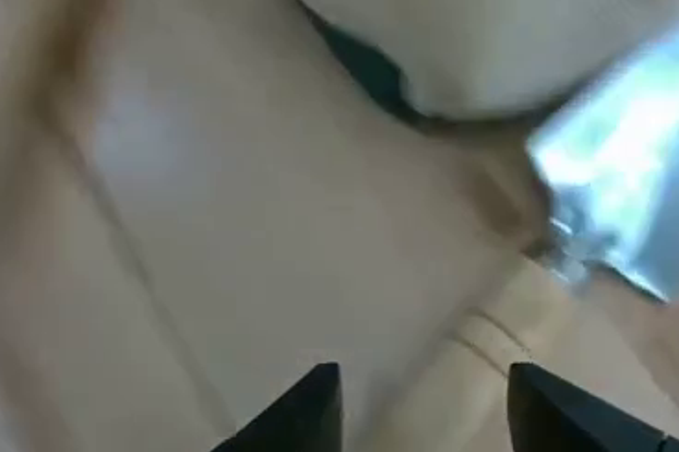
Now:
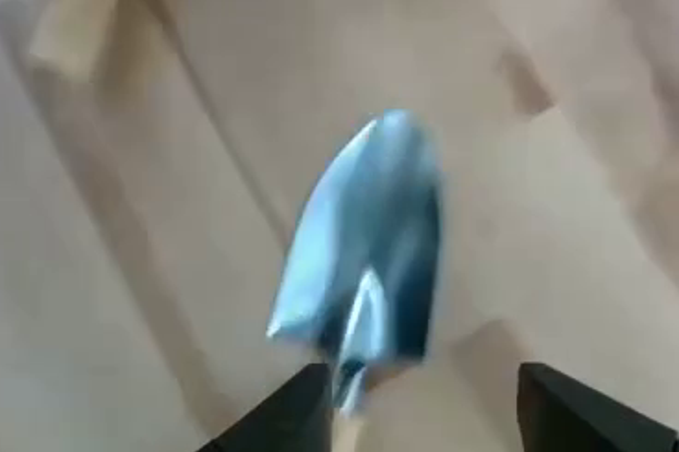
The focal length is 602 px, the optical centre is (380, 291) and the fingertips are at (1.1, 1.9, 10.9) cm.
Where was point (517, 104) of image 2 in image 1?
[484, 225]
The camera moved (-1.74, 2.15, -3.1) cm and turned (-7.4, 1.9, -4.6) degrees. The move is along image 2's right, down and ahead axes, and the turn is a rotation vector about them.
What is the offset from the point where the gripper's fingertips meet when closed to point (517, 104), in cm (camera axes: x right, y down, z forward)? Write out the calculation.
Match in image 1: (484, 225)
Lens distortion: small
With the camera's turn undone = (484, 225) rotated by (7.4, -1.9, 4.6) degrees = (474, 153)
Disparity in y = 153 - 104 = 49 px
Pixels from centre = 153 - 291 = -138 px
Depth = (focal length × move down - pixels from centre × move ahead) / disparity = (602 × 2.15 - (-138) × (-3.1)) / 49 = (1294.3 - 427.8) / 49 = 866.5 / 49 = 17.7 cm
Right of the camera = (x - centre x) × depth / focal length = (517 - 380) × 17.7 / 602 = 4.0 cm
Down from the camera = (y - centre y) × depth / focal length = (104 - 291) × 17.7 / 602 = -5.5 cm
Offset = (right, down, depth) - fingertips = (4.0, -5.5, 17.7) - (1.1, 1.9, 10.9) = (2.9, -7.4, 6.8) cm
Between the fingers? no
